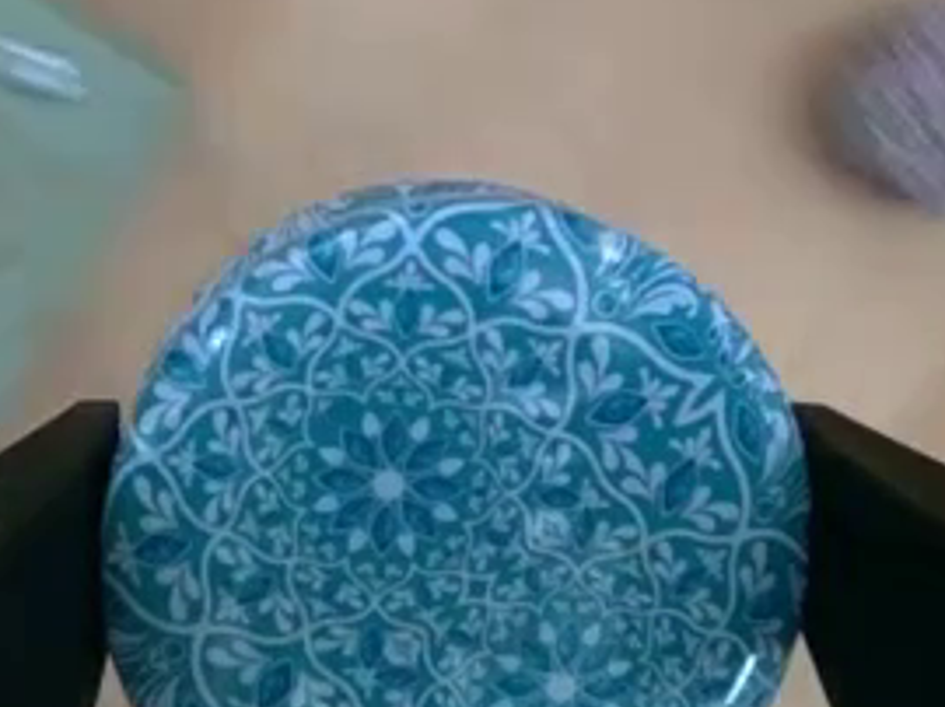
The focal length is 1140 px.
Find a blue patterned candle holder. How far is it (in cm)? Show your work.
Location: (456, 582)
Opposite edges: (106, 540), (806, 540)
Apparent size = 806 - 106 = 700 px
Real size ≈ 5.7 cm
Distance = focal length · real size / apparent size = 1140 · 5.7 / 700 = 9.3 cm
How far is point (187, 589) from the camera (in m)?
0.090
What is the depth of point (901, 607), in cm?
8.3
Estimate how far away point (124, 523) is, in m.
0.090
